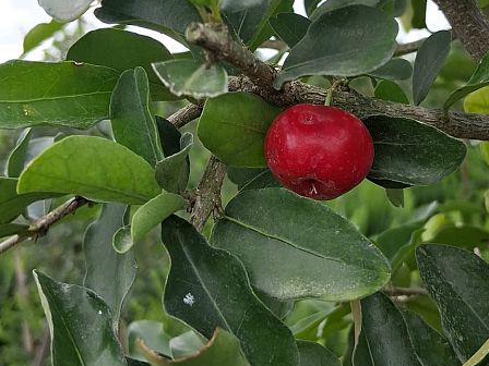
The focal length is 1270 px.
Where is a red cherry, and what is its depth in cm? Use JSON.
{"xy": [318, 150], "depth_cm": 27.7}
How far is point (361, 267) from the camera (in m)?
0.272
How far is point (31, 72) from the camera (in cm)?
29.2
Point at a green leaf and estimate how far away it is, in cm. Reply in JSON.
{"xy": [233, 312], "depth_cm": 28.4}
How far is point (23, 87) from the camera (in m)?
0.293
